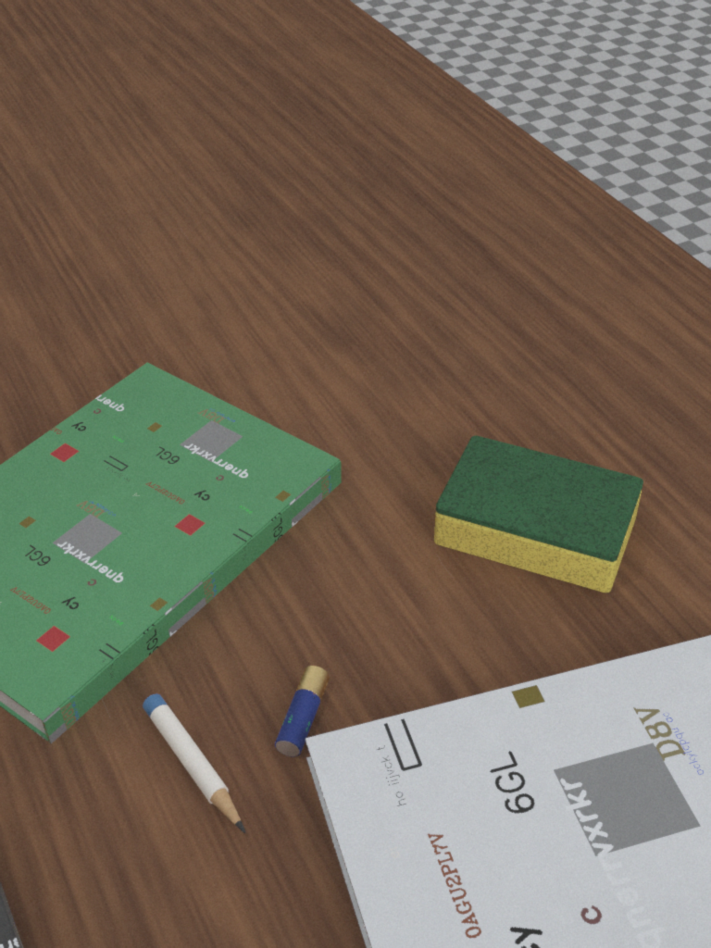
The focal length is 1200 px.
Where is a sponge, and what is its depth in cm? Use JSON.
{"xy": [538, 512], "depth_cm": 70.5}
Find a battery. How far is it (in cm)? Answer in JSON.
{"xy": [302, 711], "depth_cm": 62.6}
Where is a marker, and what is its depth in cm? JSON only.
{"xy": [191, 757], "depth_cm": 60.9}
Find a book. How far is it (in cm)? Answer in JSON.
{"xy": [133, 533], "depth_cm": 71.4}
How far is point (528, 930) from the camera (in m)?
0.532
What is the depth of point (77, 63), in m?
1.245
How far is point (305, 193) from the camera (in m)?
1.044
